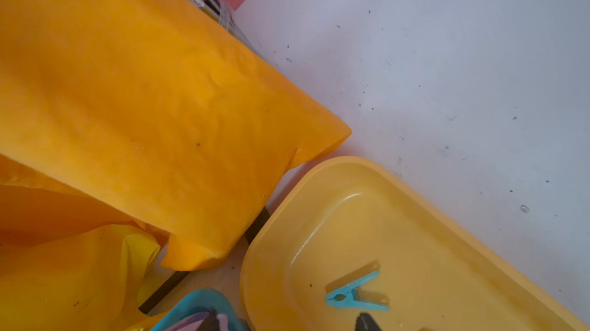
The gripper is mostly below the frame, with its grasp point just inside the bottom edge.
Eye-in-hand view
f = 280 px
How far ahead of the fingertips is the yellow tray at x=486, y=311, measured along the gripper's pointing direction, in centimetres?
Estimated 8.4 cm.

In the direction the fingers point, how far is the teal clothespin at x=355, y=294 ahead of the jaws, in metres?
0.123 m from the fingertips.

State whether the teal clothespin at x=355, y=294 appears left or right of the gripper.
Hmm, right.

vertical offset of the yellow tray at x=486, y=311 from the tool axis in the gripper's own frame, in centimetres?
Go 9.6 cm down.

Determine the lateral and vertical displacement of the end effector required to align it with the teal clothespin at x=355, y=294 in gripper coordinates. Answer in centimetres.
It's 6.0 cm right and 12.5 cm down.

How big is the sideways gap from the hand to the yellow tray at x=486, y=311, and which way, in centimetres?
14.9 cm right.

